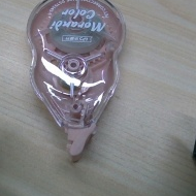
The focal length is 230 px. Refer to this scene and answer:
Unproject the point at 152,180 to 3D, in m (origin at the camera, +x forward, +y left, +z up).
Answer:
(0.099, -0.023, -0.035)

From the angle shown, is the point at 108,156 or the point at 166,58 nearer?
the point at 108,156

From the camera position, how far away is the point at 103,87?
4.23 inches

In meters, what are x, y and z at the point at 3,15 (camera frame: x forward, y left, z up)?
(0.134, 0.059, 0.052)

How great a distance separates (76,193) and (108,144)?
0.03 metres

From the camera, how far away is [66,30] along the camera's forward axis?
11.2cm

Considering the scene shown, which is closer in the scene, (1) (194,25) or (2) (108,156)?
(2) (108,156)

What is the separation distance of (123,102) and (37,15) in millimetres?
66

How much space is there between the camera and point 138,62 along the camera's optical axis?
12.7 cm

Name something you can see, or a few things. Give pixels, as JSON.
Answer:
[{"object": "pink see-through correction tape dispenser", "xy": [74, 66]}]

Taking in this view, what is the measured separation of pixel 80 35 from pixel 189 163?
78 mm

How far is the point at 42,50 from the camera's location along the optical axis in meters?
0.11

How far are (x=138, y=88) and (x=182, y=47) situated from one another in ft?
0.13

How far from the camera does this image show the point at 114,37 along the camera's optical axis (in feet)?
0.39

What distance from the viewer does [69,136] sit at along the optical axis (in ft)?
0.31

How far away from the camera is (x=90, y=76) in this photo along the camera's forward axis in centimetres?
10.7

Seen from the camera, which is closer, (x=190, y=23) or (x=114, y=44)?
(x=114, y=44)

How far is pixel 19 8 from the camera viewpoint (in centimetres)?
13.8
